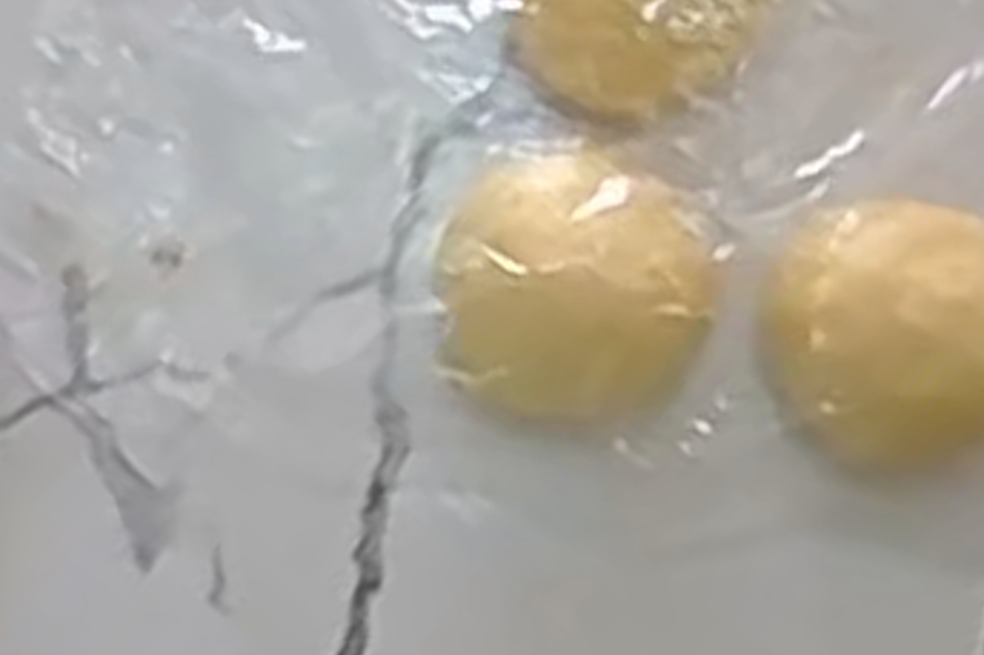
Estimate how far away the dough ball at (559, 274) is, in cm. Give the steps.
Opposite edges: (576, 148), (576, 435)
Physical size ≈ 6.6 cm
Size in the image = 435 - 148 = 287 px
Focal length ≈ 2110 px
Depth = focal length × physical size / size in the image = 2110 × 6.6 / 287 = 48.5 cm
